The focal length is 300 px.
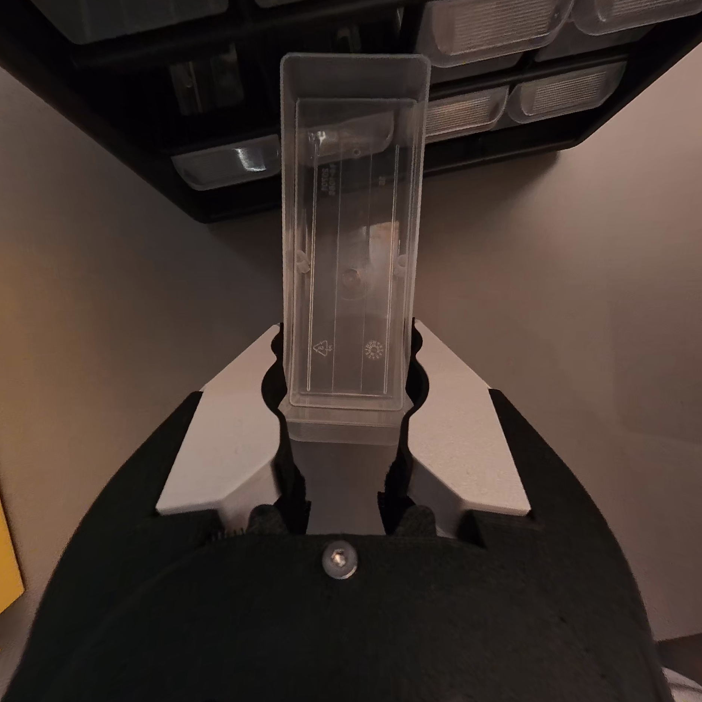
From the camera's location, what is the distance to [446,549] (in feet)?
0.17

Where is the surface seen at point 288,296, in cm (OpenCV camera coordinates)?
(-2.8, -2.5, 13.6)

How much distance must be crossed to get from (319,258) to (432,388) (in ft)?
0.31

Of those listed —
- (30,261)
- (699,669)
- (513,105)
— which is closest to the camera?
(513,105)

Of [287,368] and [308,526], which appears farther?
[308,526]

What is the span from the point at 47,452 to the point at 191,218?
0.20 meters

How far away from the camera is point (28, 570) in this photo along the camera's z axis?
8.54 inches

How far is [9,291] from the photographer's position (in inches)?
8.25

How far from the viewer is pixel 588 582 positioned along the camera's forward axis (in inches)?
2.00

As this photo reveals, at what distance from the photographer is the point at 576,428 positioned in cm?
21.8

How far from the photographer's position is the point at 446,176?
0.21 metres

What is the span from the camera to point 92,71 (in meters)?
0.10

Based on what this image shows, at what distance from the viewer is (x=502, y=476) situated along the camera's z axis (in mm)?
67

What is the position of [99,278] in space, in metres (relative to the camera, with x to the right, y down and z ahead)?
(-0.176, -0.051, 0.210)

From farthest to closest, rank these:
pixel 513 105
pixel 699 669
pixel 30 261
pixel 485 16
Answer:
1. pixel 699 669
2. pixel 30 261
3. pixel 513 105
4. pixel 485 16

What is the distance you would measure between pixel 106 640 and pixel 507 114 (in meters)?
0.25

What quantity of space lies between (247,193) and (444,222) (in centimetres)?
13.4

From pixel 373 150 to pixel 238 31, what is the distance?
6.2 centimetres

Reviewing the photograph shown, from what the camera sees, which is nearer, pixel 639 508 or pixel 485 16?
pixel 485 16

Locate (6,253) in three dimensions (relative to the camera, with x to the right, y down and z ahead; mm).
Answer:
(-241, -68, 209)

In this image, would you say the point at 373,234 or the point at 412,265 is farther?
the point at 373,234

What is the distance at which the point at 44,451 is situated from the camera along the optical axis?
0.21 m

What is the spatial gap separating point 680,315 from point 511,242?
13.2cm
